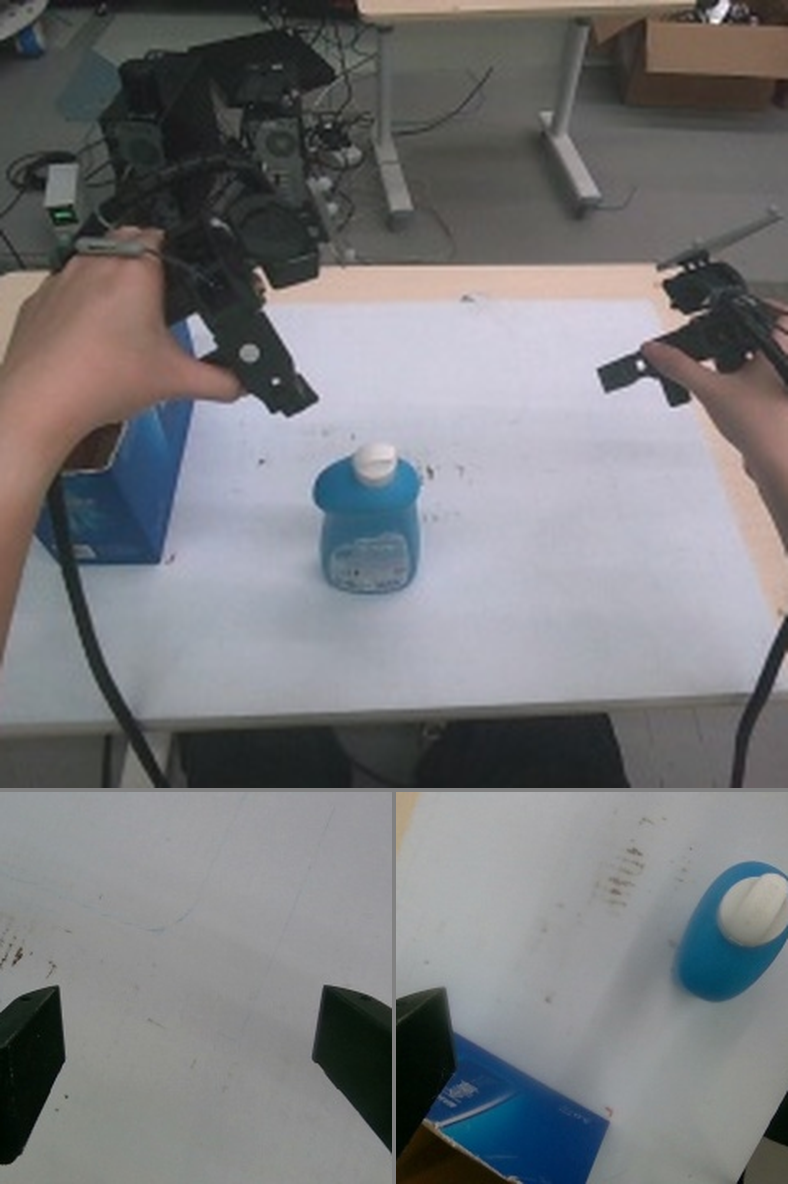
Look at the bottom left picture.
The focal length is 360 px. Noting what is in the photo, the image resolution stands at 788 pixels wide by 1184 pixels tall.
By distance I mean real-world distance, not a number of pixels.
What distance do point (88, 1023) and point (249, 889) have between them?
16.2cm

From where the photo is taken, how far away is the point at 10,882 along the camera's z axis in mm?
297

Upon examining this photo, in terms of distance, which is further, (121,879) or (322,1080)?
(121,879)

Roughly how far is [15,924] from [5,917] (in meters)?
0.013

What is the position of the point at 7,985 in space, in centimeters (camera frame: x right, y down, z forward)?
(-15.5, -0.2, 27.6)

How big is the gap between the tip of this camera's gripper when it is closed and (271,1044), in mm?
157

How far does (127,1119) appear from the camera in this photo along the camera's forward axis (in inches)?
9.78

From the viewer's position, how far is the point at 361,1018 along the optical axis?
0.297ft

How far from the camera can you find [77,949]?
28.0 centimetres

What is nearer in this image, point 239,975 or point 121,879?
point 239,975

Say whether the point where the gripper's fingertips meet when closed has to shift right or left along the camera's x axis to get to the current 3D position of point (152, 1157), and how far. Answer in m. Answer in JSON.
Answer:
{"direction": "left", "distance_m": 0.026}

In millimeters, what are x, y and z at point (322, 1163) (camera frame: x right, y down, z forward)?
(80, 113, 237)

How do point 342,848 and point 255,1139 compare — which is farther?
point 342,848

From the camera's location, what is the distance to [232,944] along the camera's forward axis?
0.897 ft

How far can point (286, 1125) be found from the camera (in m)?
0.243

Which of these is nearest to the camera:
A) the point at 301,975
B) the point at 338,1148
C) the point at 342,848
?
the point at 338,1148

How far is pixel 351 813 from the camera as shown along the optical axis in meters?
0.292

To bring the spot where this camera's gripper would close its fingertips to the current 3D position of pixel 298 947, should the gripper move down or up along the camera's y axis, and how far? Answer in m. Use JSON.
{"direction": "up", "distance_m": 0.036}

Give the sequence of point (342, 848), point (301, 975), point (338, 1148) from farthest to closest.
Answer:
1. point (342, 848)
2. point (301, 975)
3. point (338, 1148)

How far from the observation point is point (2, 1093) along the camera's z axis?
0.066m

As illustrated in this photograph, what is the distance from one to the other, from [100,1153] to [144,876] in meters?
0.216

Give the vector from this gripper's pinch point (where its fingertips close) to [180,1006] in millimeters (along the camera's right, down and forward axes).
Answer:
(-8, 8, 152)

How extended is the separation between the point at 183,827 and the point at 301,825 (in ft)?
0.309

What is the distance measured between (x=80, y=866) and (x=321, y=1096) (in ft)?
0.849

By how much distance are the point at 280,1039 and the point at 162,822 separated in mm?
203

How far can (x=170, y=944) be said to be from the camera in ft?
0.906

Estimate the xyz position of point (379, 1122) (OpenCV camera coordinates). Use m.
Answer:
(0.041, 0.031, 0.085)
